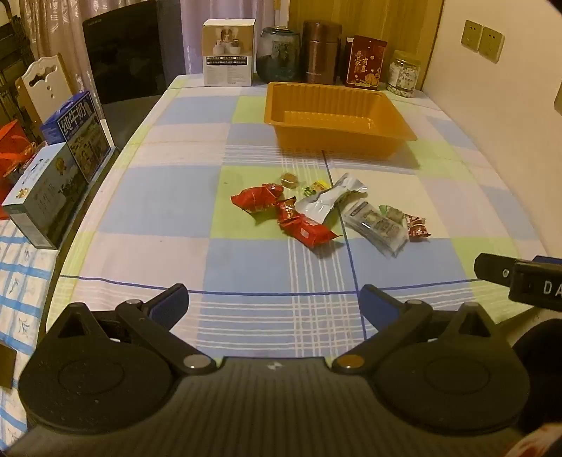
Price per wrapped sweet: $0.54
Input: Would you say the silver pouch at (x=330, y=199) sits under 20 centimetres away from the camera? True or false?
Output: false
Input: How far does the camera sit from the small red-and-white sweet at (x=416, y=227)? [cm]
Output: The small red-and-white sweet at (x=416, y=227) is at a depth of 33.4 centimetres.
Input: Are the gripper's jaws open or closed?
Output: The jaws are open, with a gap between them.
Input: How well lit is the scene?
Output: It is brightly and fairly evenly lit.
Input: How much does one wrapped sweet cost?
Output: One wrapped sweet costs $0.54.
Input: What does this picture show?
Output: A black gripper faces a table with a striped, checked cloth, where small wrapped items lie in front of an orange-yellow bin, with jars and boxes behind it.
